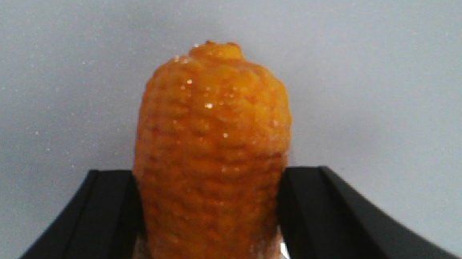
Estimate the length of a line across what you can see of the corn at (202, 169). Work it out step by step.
Actual size ≈ 4.1 cm
Endpoints: (134, 163), (280, 176)
Size in pixels = √((280 − 134)² + (176 − 163)²) = 147 px
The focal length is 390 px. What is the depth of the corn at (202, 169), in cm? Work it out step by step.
Depth = focal length × actual size / size in pixels = 390 × 4.1 / 147 = 10.9 cm
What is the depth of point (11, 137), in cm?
15.0
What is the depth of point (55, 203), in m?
0.150
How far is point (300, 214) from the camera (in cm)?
9.3
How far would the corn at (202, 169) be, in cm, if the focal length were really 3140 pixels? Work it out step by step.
Depth = focal length × actual size / size in pixels = 3140 × 4.1 / 147 = 87.6 cm
